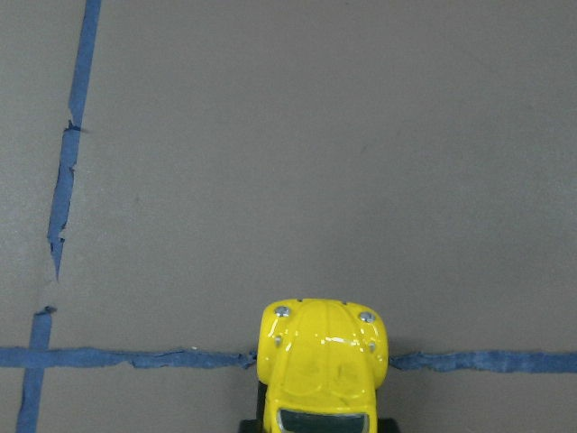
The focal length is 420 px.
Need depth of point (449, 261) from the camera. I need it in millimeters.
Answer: I'd say 209 millimeters.
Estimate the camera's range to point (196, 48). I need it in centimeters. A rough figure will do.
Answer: Somewhere near 25 centimeters.
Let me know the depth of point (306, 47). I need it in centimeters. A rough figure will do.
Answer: That's 25 centimeters.
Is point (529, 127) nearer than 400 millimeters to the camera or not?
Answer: Yep.
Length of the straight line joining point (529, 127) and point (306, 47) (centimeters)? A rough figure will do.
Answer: 13 centimeters or so.
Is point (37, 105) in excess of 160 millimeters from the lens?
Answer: Yep.
